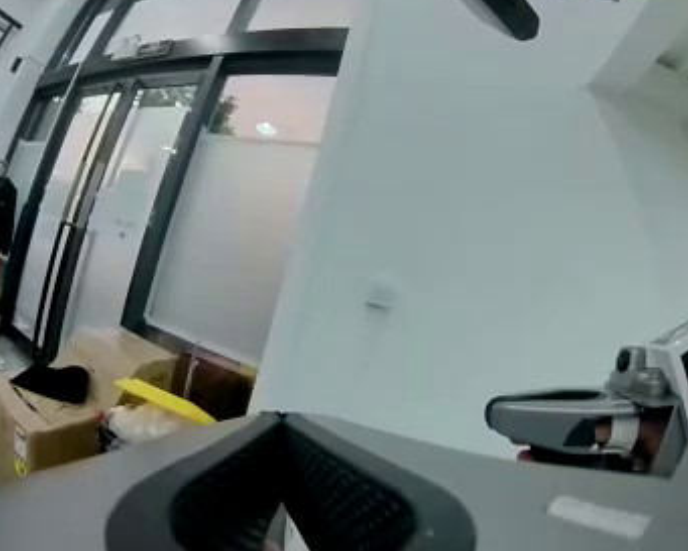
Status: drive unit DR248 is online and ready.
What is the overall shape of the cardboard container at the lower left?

Boxy, with straight edges

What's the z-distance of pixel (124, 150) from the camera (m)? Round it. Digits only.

1.7

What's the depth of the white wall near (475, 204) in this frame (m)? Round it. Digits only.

1.1

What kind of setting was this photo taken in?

It was taken indoors, in a room with glass doors and pale walls.

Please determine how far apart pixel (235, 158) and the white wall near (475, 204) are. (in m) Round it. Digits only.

1.3

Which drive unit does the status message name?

The status message names drive unit DR248.

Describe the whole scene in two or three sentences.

The view is tilted and shows an indoor space with a large pale wall and dark-framed glass doors on the left. Cardboard boxes with some items, including a bright yellow one, sit near the glass. Grey and black gripper parts fill the bottom edge, and another grey device is at the right.

